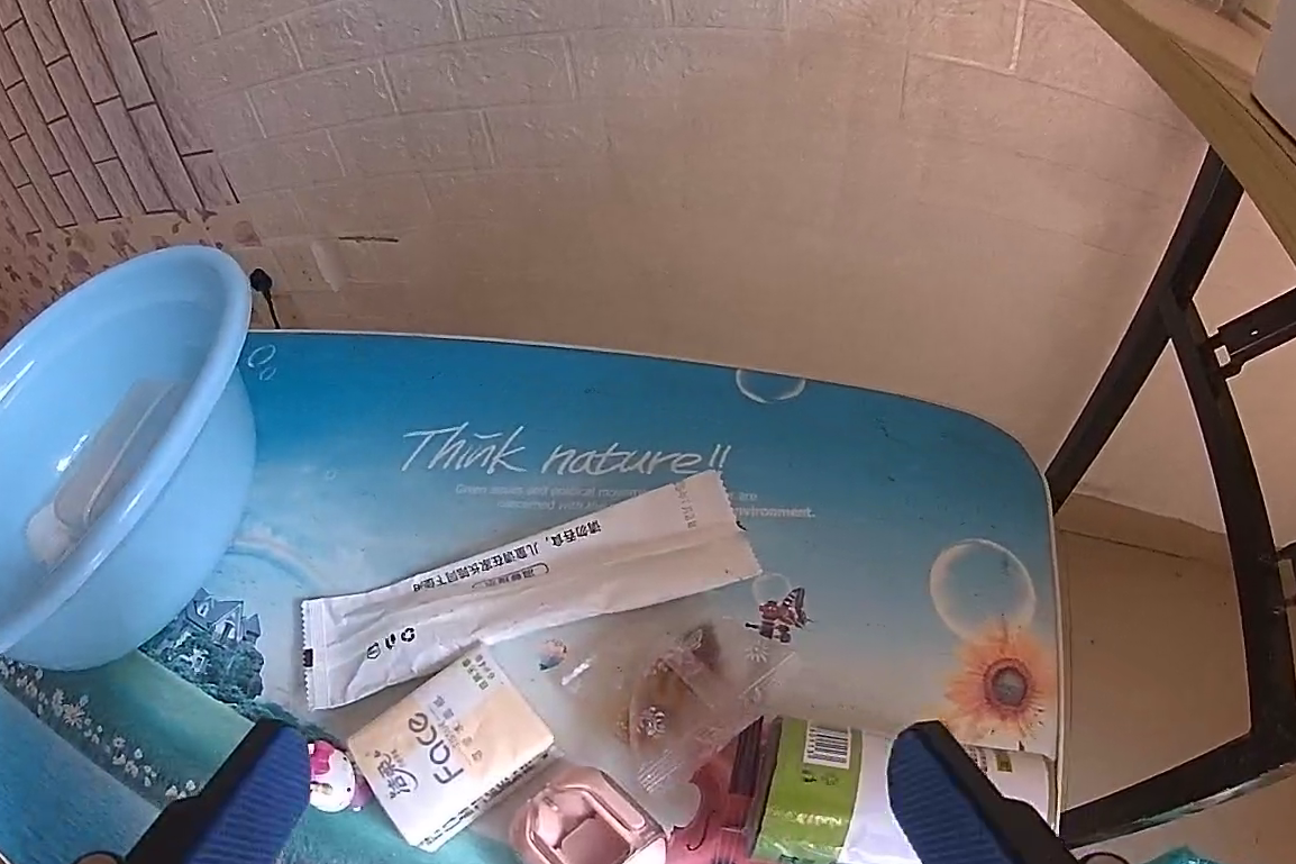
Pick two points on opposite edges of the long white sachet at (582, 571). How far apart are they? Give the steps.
True span ~ 18.4 cm
Edges: (305, 658), (737, 523)
Span in pixels = sqrt((737 - 305)**2 + (658 - 523)**2) = 453 px
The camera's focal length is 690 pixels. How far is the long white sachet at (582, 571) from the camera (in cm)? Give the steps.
Distance = focal length * true span / span in pixels = 690 * 18.4 / 453 = 28.0 cm
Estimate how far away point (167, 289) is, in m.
0.316
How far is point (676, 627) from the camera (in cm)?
25.2
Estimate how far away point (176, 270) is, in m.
0.309
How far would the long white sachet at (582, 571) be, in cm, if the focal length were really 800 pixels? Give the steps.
Distance = focal length * true span / span in pixels = 800 * 18.4 / 453 = 32.5 cm
